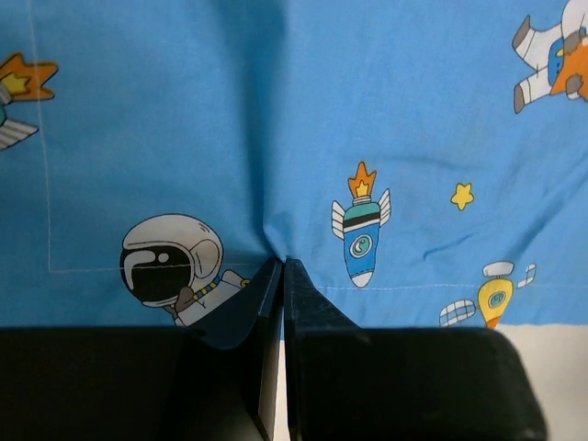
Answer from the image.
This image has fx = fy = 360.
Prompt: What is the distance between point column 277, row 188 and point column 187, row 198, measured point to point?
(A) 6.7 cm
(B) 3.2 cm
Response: B

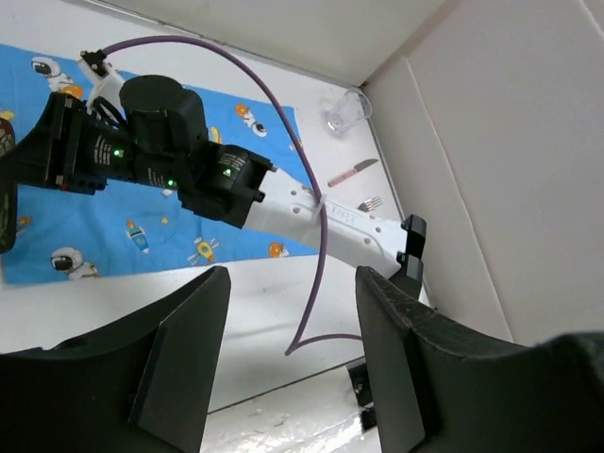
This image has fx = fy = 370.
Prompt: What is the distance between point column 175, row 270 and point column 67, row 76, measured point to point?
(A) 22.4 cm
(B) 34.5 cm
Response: B

